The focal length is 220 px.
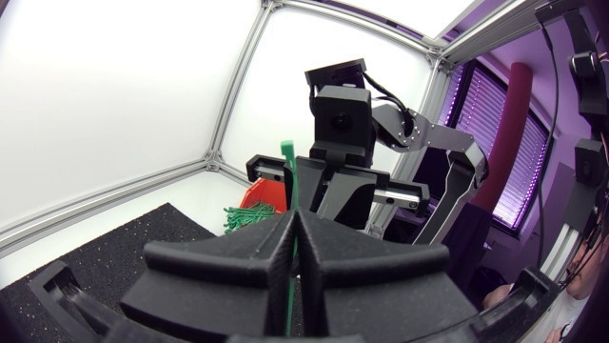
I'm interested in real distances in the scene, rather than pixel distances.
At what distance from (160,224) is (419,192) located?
1.727ft

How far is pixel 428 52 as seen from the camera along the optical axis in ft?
2.020

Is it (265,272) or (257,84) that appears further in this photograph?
(257,84)

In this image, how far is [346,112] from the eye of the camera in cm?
16.1

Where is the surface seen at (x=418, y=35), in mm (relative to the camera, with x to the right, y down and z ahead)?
(448, -439, 607)

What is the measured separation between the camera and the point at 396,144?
252mm

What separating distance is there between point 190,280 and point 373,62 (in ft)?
2.700

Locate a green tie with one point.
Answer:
(287, 151)

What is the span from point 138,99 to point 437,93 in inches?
37.12

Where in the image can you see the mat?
[115, 252]

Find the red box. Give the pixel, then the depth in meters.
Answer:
(267, 194), 0.736 meters

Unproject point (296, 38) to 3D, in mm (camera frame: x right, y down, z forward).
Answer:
(3, -452, 748)

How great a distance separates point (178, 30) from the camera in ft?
1.436

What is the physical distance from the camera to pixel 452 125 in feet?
6.947

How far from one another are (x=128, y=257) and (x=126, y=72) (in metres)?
0.397

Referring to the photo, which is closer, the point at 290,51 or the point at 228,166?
the point at 290,51

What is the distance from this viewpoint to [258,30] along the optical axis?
74.9 cm

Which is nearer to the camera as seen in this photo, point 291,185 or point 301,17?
point 291,185

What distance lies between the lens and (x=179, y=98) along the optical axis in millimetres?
579

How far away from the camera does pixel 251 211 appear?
1.840ft
